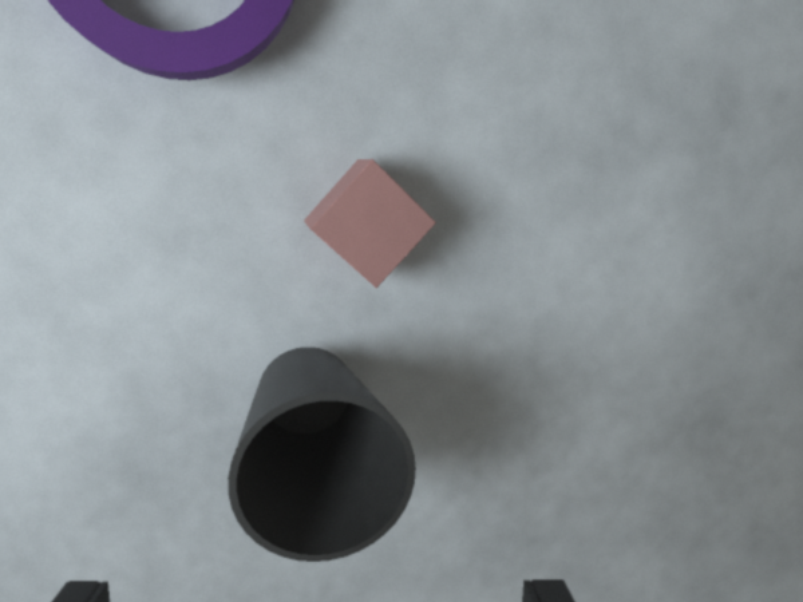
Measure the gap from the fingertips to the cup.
133 mm
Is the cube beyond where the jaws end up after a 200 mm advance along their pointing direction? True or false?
false
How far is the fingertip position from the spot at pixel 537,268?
214 mm
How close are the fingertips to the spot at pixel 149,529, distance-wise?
192 mm
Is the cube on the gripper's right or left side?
right
